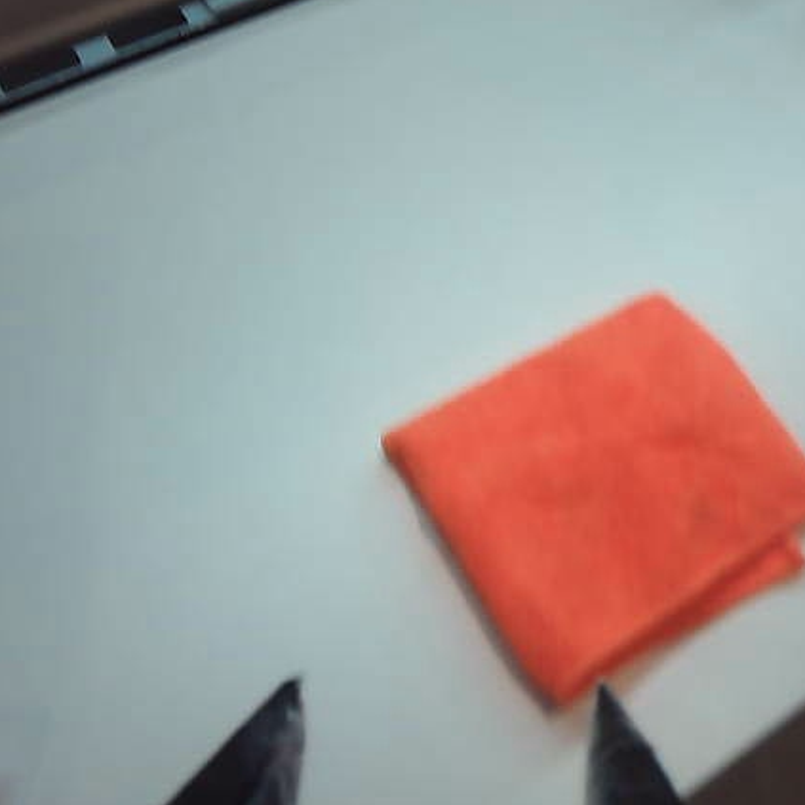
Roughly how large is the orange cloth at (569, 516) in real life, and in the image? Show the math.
Physical size ≈ 15.7 cm
Opposite edges: (463, 577), (768, 403)
Size in pixels = √((768 - 463)² + (577 - 403)²) = 351 px
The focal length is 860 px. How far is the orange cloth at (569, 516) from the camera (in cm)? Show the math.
Distance from the camera = focal length × physical size / size in pixels = 860 × 15.7 / 351 = 38.5 cm
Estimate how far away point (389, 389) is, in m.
0.43
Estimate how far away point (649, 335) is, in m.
0.42
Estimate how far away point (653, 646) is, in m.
0.35
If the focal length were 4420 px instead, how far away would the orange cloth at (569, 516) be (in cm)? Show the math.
Distance from the camera = focal length × physical size / size in pixels = 4420 × 15.7 / 351 = 197.7 cm
